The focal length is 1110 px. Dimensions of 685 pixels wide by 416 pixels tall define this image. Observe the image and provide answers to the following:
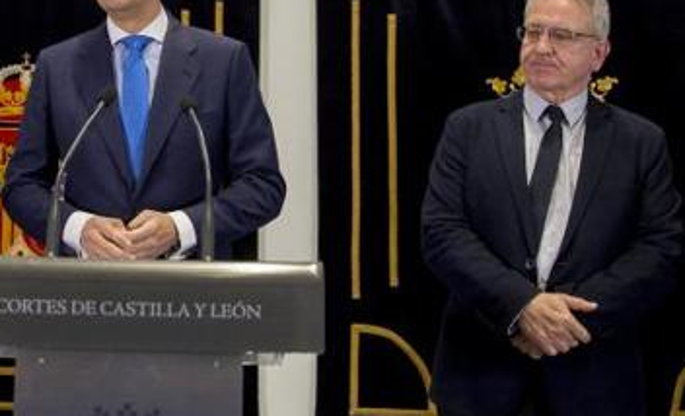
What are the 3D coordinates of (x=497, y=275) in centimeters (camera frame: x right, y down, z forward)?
(31, 14, 226)

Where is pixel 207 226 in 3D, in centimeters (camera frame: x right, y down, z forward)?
(-22, 3, 179)

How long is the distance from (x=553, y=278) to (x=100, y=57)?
105 centimetres

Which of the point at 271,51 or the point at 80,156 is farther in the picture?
the point at 271,51

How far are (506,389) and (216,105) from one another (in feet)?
2.77

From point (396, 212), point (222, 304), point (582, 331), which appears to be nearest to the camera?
point (222, 304)

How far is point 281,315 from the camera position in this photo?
62.2 inches

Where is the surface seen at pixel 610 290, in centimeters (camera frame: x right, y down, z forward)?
(54, 17, 226)

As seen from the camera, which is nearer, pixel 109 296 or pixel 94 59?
pixel 109 296

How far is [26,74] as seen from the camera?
13.6 feet

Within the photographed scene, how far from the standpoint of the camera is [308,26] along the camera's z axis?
4215 millimetres

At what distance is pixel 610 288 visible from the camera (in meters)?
2.26

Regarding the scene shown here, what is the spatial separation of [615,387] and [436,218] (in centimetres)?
52

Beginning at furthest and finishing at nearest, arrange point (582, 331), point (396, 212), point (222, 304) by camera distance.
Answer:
point (396, 212)
point (582, 331)
point (222, 304)

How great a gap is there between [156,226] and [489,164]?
0.78 m

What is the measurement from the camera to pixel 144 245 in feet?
6.42

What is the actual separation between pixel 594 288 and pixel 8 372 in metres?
2.61

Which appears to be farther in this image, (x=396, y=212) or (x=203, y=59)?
(x=396, y=212)

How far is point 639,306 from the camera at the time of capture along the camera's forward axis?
229 cm

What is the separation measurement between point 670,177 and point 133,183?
114 centimetres

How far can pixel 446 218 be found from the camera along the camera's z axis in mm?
2425

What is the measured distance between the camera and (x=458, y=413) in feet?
7.68

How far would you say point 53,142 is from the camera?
7.74ft
